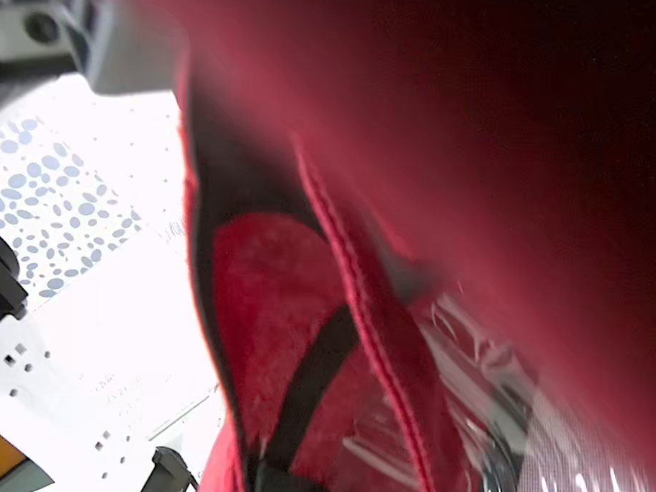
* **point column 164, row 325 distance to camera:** 82.3 cm
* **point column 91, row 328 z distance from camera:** 81.5 cm
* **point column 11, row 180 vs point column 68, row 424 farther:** Point column 11, row 180
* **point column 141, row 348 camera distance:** 83.4 cm
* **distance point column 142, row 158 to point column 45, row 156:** 10.8 cm
